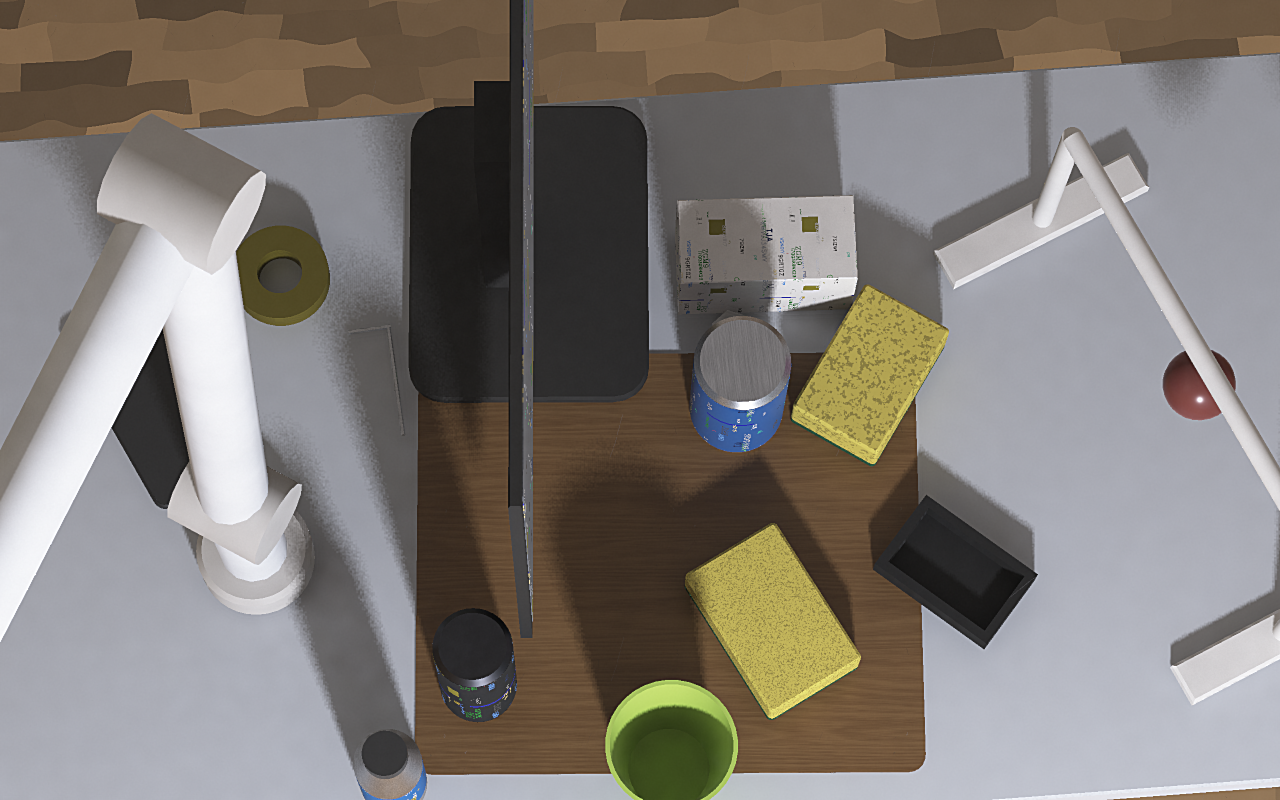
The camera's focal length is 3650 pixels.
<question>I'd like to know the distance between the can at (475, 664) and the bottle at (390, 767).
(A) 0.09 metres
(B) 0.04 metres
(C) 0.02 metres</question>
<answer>(A)</answer>
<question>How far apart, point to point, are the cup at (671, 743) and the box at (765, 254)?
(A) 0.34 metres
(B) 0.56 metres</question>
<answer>(A)</answer>
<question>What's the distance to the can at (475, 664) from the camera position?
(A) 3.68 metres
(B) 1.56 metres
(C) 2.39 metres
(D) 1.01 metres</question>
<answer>(C)</answer>
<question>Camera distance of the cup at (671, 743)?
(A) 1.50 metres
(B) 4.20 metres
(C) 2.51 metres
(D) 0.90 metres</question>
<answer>(C)</answer>
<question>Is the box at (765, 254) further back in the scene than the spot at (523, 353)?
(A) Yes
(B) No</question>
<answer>(A)</answer>
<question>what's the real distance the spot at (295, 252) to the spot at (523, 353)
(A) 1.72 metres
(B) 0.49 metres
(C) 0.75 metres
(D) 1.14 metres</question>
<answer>(B)</answer>
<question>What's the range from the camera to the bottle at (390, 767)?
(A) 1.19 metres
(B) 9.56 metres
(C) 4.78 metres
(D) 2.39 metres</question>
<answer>(D)</answer>
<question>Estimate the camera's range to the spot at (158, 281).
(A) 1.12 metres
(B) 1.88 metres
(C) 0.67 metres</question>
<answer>(B)</answer>
